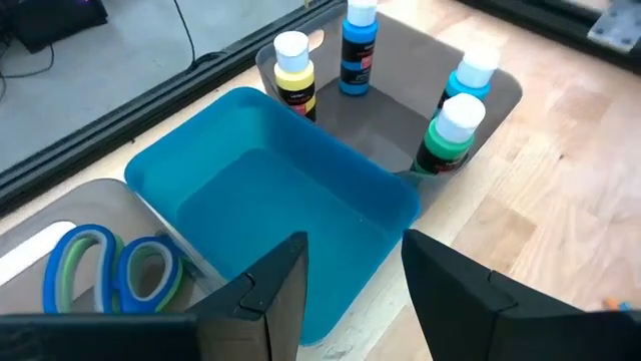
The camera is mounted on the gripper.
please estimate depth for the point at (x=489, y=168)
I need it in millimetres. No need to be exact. 315 millimetres
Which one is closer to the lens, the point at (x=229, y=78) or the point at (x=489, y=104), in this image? The point at (x=489, y=104)
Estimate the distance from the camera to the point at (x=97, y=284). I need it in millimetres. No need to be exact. 194 millimetres
